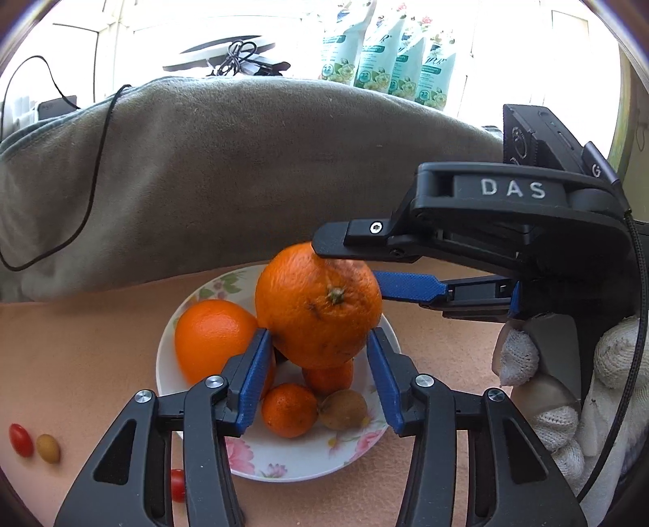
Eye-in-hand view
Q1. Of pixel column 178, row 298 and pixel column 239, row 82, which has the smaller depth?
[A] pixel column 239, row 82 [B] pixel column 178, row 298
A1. [A]

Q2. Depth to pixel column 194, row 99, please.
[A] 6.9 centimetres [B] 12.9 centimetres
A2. [B]

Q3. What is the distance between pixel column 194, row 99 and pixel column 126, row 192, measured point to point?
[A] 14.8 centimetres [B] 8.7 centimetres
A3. [B]

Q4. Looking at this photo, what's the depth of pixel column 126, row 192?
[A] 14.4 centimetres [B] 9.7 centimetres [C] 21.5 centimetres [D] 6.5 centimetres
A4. [A]

